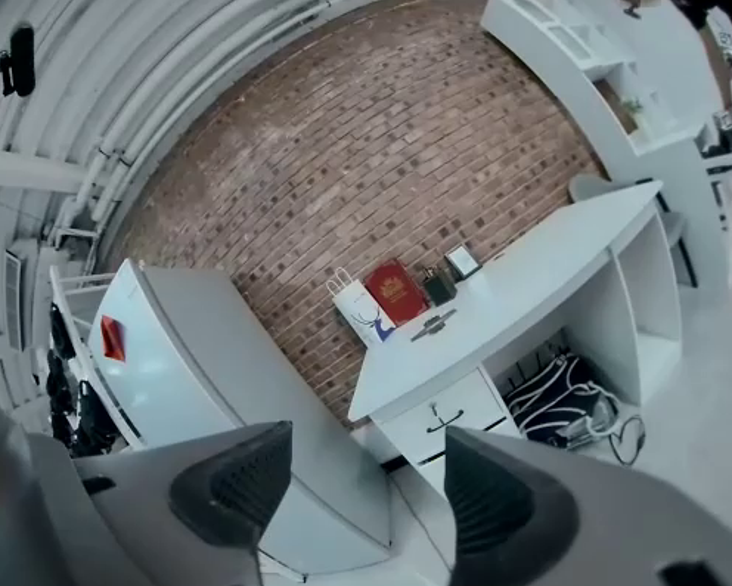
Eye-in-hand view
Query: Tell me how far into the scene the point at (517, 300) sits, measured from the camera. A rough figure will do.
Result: 49 cm
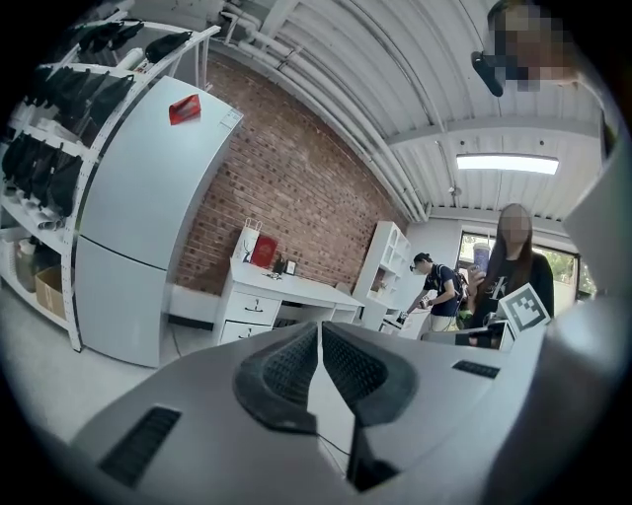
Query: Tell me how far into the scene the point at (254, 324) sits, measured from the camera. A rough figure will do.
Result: 83 cm
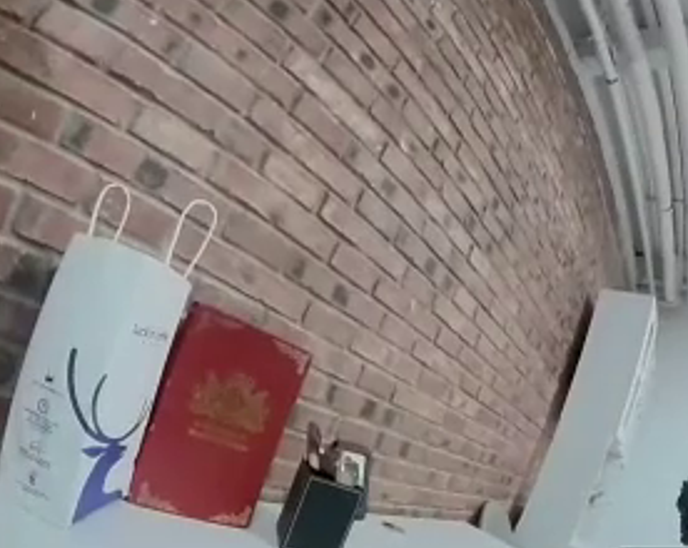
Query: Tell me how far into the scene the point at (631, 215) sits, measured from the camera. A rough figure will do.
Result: 189 cm
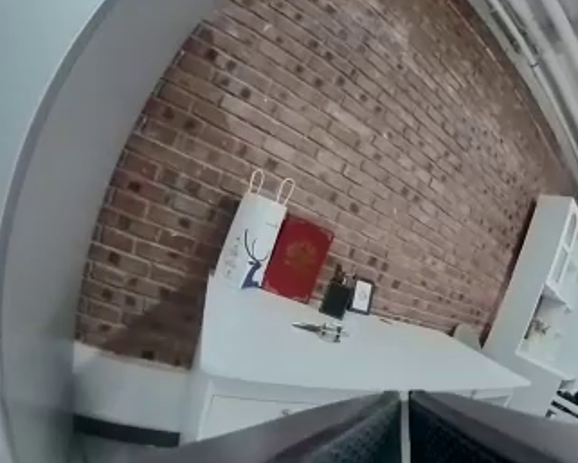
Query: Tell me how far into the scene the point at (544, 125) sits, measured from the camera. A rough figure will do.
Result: 136 cm
